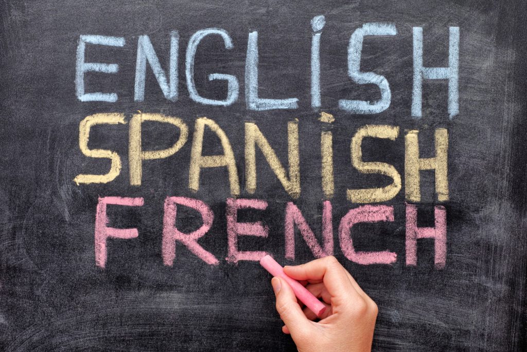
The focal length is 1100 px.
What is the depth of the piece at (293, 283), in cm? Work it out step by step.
Edge pixels: (262, 258), (323, 313)
Actual span: about 7.8 cm
Span in the image = sqrt((323 - 262)^2 + (313 - 258)^2) = 82 px
Distance = focal length * actual span / span in the image = 1100 * 7.8 / 82 = 104.6 cm
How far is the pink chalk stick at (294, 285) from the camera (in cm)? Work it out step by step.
Edge pixels: (262, 258), (323, 313)
Actual span: about 7.9 cm
Span in the image = sqrt((323 - 262)^2 + (313 - 258)^2) = 82 px
Distance = focal length * actual span / span in the image = 1100 * 7.9 / 82 = 106.0 cm
